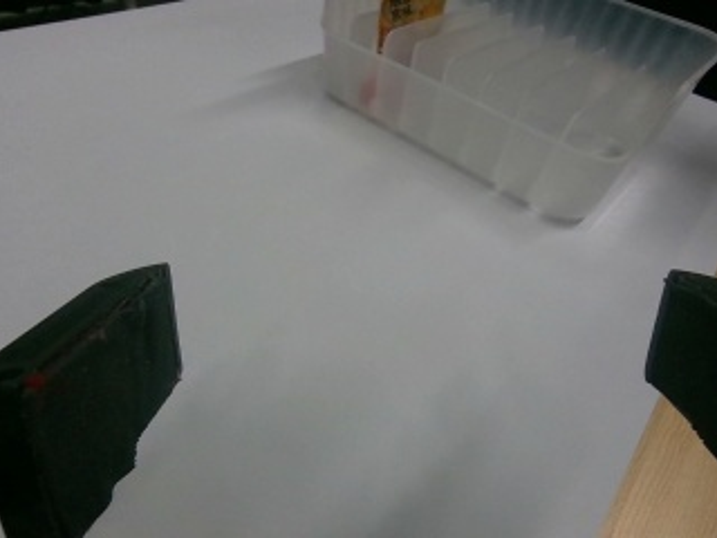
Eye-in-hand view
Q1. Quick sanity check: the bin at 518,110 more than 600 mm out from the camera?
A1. no

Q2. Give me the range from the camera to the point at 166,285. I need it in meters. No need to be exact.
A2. roughly 0.08 m

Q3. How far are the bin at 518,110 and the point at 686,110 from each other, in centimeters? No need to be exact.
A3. roughly 28 cm

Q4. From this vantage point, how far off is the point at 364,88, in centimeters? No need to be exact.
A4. roughly 33 cm

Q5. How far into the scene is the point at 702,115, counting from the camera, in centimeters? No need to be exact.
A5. roughly 44 cm

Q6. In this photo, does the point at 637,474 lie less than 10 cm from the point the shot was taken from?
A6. no

